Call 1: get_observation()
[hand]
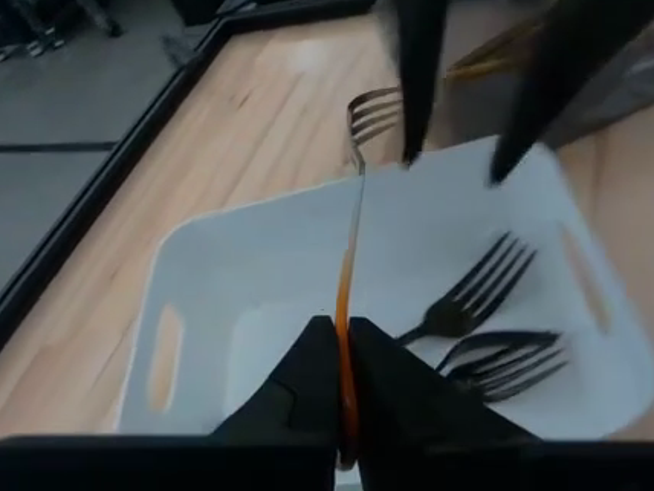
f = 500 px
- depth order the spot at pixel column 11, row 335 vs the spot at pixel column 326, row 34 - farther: the spot at pixel column 326, row 34
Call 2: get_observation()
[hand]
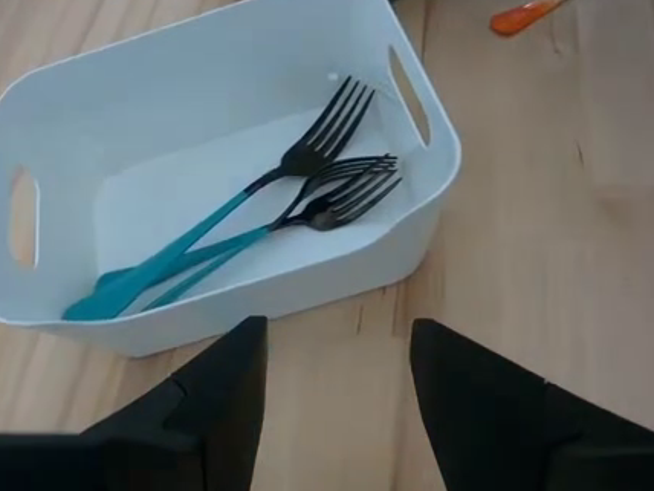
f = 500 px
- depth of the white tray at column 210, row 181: 29.1 cm
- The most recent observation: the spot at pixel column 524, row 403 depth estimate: 6.9 cm
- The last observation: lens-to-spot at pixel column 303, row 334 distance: 24.4 cm
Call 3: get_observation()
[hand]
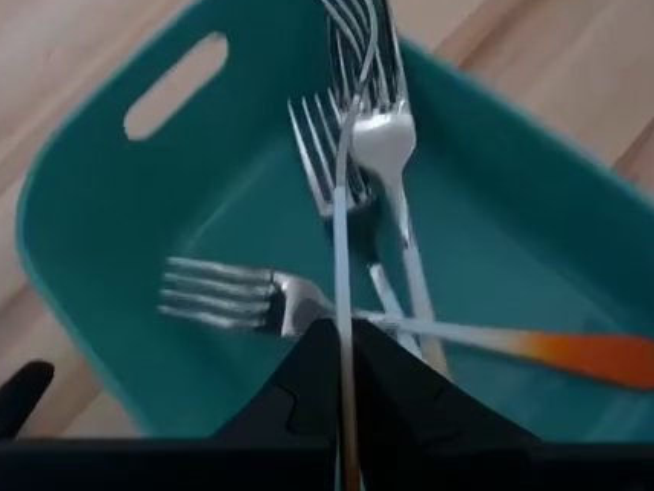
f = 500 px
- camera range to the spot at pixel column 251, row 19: 16.9 cm
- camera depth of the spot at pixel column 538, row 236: 19.2 cm
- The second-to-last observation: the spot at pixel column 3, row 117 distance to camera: 23.2 cm
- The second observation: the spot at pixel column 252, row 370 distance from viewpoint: 8.4 cm
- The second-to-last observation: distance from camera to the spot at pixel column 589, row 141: 27.4 cm
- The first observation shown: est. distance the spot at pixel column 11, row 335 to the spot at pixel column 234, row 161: 22.7 cm
